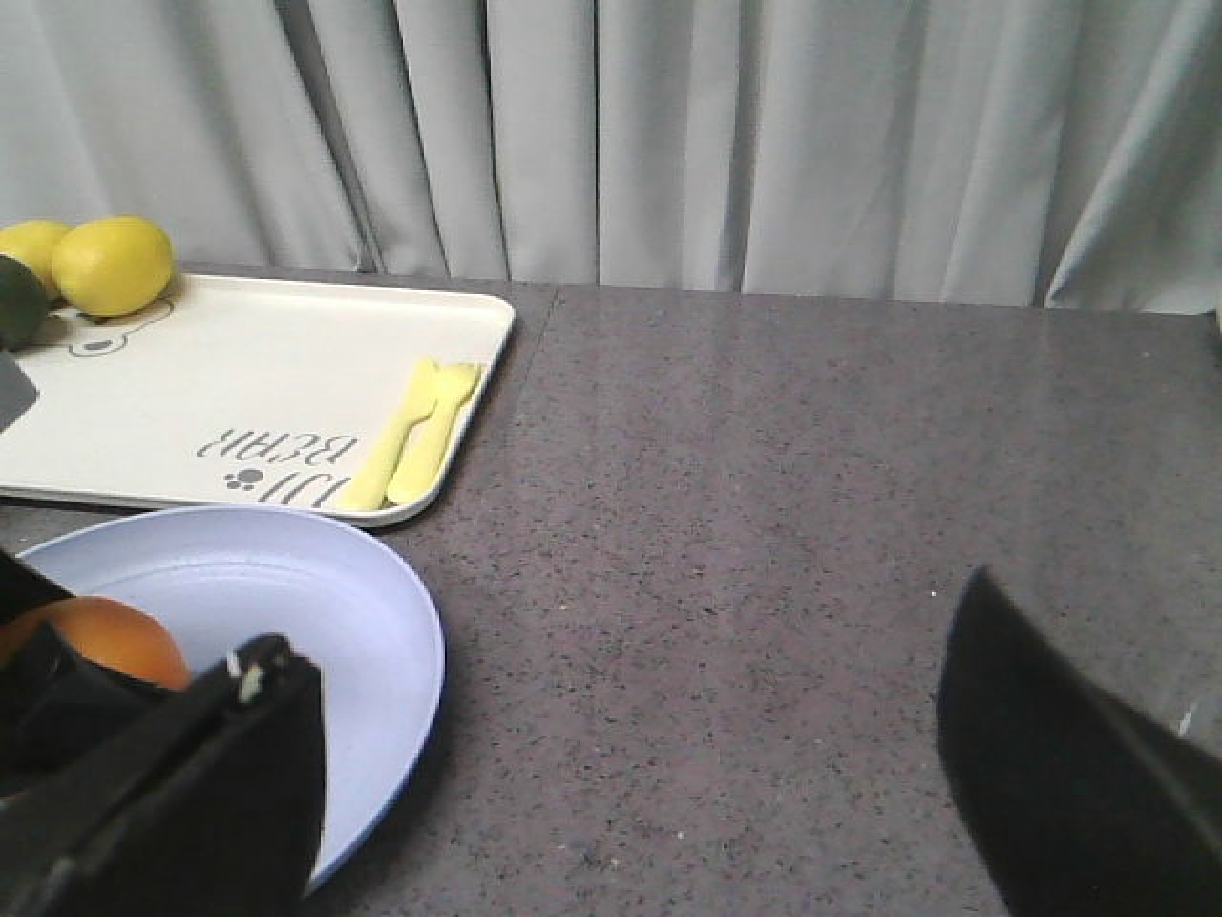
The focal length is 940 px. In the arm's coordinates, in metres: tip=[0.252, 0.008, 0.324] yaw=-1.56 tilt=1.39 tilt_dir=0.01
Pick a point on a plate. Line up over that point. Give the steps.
Plate: at (365, 633)
Spot straight below the gripper: below the image
Gap right in the image ≈ -0.112 m
Gap up in the image ≈ 0.219 m
Image right, in the arm's axes = (cos(yaw), sin(yaw)) = (cos(-1.56), sin(-1.56)) = (0.011, -1.000)
Image up, in the arm's axes = (-sin(yaw), cos(yaw)) = (1.000, 0.011)
Move = gap right * image right + gap up * image up = -0.112 * (0.011, -1.000) + 0.219 * (1.000, 0.011) = (0.218, 0.114) m
New position = tip + move = (0.252, 0.008) + (0.218, 0.114) = (0.470, 0.122) m
Length of the move = sqrt(0.218^2 + 0.114^2) = 0.246 m
Lined up before moving (within 0.02 m)? 0.246 >= 0.02, so no
